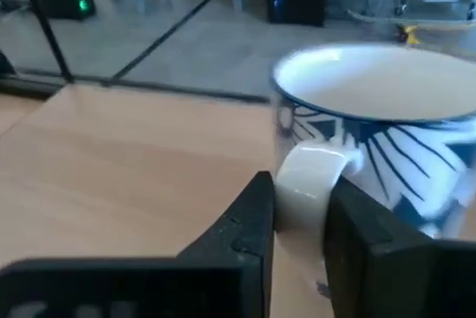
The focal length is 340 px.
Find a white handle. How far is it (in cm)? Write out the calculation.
Position in the image: (315, 163)
Opposite edges: (290, 252), (329, 143)
Span in pixels = sqrt((329 - 290)**2 + (252 - 143)**2) = 116 px
Physical span ~ 3.3 cm
Distance from the camera = focal length * physical span / span in pixels = 340 * 3.3 / 116 = 9.7 cm
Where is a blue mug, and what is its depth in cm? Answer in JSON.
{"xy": [368, 135], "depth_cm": 10.1}
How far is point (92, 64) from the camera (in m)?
2.37
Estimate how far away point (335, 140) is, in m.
0.10
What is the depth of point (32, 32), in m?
2.86
